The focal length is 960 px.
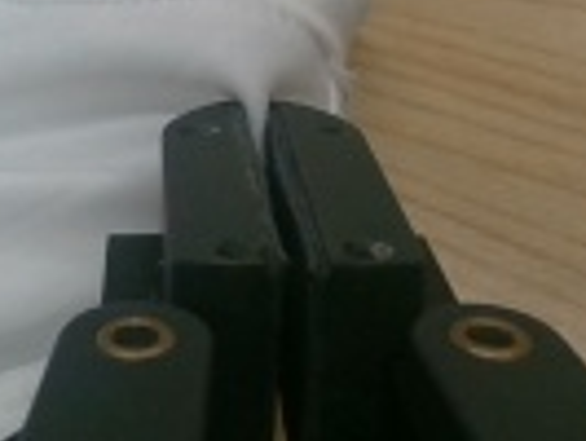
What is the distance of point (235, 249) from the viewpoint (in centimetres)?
7.7

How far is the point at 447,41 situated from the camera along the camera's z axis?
139 millimetres

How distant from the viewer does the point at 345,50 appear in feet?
0.423

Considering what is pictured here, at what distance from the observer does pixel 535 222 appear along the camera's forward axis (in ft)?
0.420

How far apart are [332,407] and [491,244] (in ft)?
0.181

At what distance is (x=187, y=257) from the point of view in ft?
0.243

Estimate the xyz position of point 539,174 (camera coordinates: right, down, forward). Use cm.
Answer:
(3.2, -0.6, 13.1)

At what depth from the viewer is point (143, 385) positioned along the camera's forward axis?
0.064 m

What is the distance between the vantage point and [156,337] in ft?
0.230

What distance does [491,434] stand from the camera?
6.3cm

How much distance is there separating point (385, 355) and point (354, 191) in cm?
1.5

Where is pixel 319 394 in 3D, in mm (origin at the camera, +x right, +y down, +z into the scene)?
(2, 13, 77)

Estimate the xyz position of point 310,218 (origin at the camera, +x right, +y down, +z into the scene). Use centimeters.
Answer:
(0.1, 0.0, 8.2)

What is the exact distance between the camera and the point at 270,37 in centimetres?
11.9

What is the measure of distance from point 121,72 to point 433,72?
1.84 inches

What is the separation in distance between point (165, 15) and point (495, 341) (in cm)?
6.5
